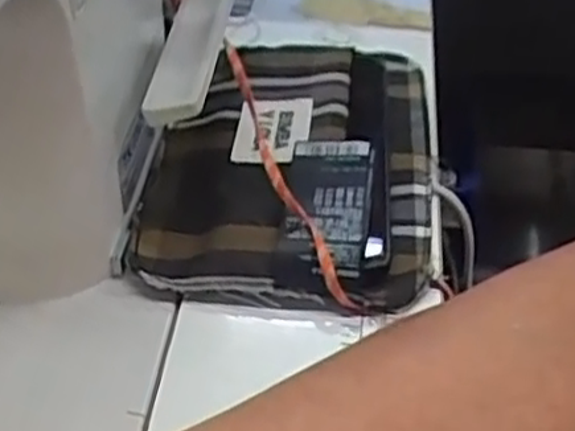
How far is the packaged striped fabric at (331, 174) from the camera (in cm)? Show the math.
Edges: (141, 196), (431, 194)
Actual size ≈ 13.8 cm
Size in the image = √((431 - 141)² + (196 - 194)²) = 290 px
Focal length ≈ 860 px
Depth = focal length × actual size / size in the image = 860 × 13.8 / 290 = 40.9 cm
